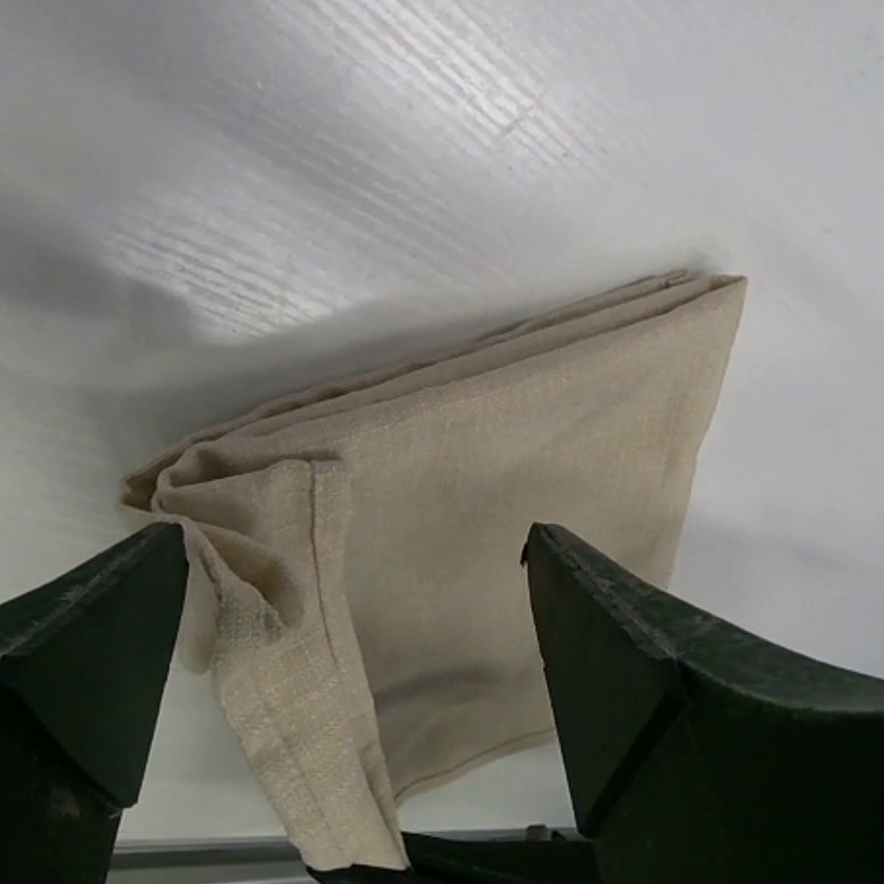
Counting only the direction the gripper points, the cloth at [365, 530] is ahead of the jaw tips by 1.9 in.
